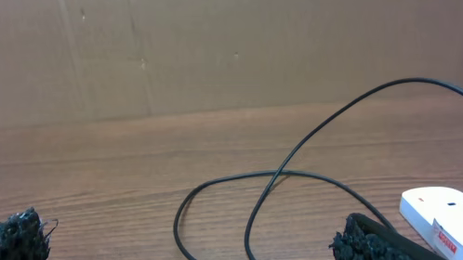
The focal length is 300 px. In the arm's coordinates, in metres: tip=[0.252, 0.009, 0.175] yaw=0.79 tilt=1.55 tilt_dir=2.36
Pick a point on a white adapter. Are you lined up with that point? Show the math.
White adapter: at (454, 221)
Where the gripper would land if lowered straight down: below the image
Gap right in the image ≈ 0.196 m
Gap up in the image ≈ 0.117 m
Image right, in the arm's axes = (cos(yaw), sin(yaw)) = (cos(0.79), sin(0.79)) = (0.704, 0.710)
Image up, in the arm's axes = (-sin(yaw), cos(yaw)) = (-0.710, 0.704)
Move = gap right * image right + gap up * image up = 0.196 * (0.704, 0.710) + 0.117 * (-0.710, 0.704) = (0.055, 0.222) m
Goal = tip + move = (0.252, 0.009) + (0.055, 0.222) = (0.307, 0.231) m
Distance to move = sqrt(0.055^2 + 0.222^2) = 0.229 m
Lined up (within 0.02 m)? 0.229 >= 0.02, so no
